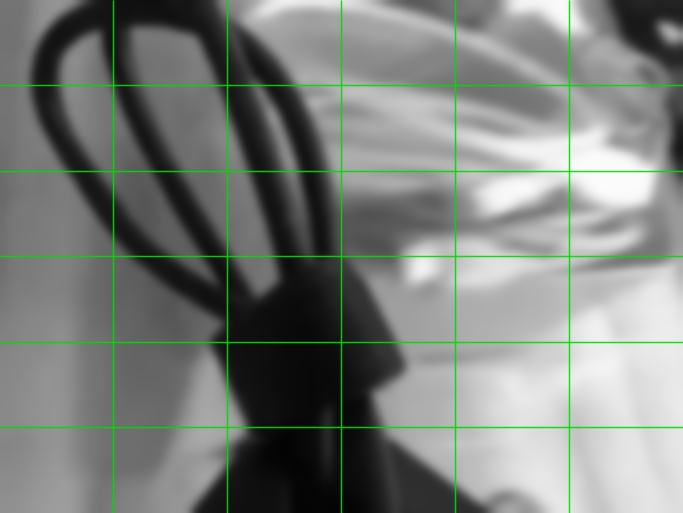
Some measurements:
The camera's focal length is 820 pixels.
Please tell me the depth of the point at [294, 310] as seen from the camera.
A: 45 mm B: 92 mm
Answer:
B
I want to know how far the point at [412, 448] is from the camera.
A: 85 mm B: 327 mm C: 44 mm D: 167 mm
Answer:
B
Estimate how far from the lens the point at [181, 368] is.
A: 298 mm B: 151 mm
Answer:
A
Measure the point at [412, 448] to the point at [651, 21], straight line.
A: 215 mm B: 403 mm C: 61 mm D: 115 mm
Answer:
B
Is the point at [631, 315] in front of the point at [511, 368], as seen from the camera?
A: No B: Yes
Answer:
A
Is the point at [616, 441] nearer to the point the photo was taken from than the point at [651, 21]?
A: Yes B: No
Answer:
A
